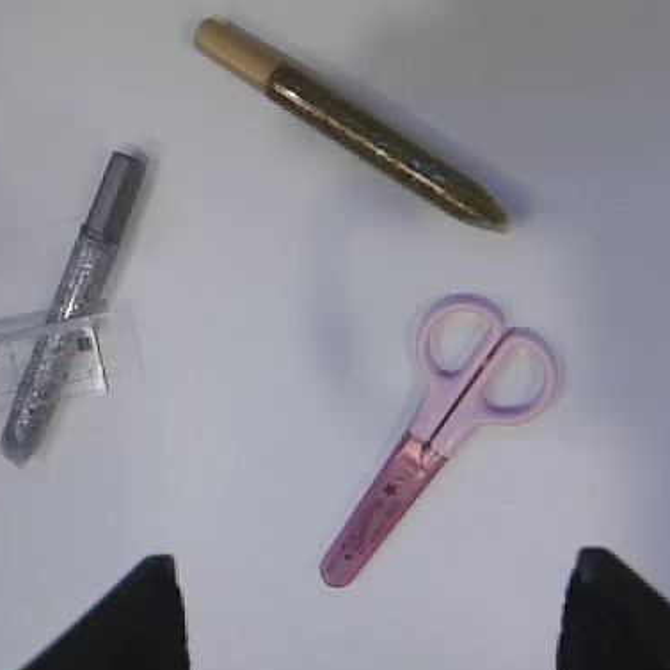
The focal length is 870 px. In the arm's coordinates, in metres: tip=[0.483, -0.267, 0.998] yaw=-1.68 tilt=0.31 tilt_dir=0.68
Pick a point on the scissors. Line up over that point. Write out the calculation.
Scissors: pixel (457, 404)
Going straight down, the gripper lands at: (480, 348)
Offset right in the image ≈ -0.008 m
Offset up in the image ≈ -0.021 m
Image right, in the arm's axes = (cos(yaw), sin(yaw)) = (cos(-1.68), sin(-1.68)) = (-0.109, -0.994)
Image up, in the arm's axes = (-sin(yaw), cos(yaw)) = (0.994, -0.109)
Move = offset right × image right + offset up × image up = -0.008 × (-0.109, -0.994) + (-0.021) × (0.994, -0.109) = (-0.020, 0.010) m
New position = tip + move = (0.483, -0.267) + (-0.020, 0.010) = (0.463, -0.257) m
Length of the move = √((-0.020)² + 0.010²) = 0.022 m
Already lined up (within 0.02 m)? 0.022 ≥ 0.02, so no
